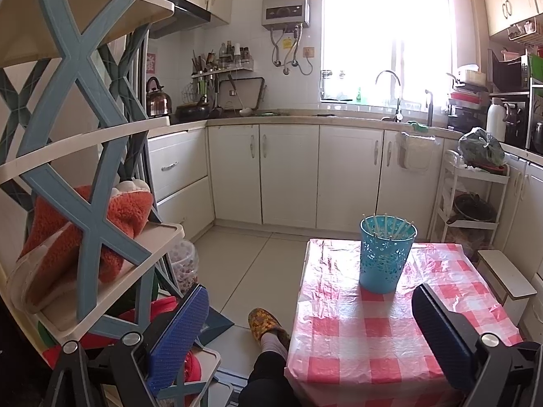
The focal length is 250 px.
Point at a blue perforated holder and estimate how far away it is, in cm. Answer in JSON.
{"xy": [387, 255], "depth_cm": 53.8}
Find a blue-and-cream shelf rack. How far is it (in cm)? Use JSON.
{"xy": [101, 181], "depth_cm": 19.8}
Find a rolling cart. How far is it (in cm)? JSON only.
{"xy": [478, 225], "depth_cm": 120.3}
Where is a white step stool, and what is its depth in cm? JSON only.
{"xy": [505, 277], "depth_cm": 85.5}
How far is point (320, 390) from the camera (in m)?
0.367
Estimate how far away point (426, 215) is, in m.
1.510
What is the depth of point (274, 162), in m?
1.551
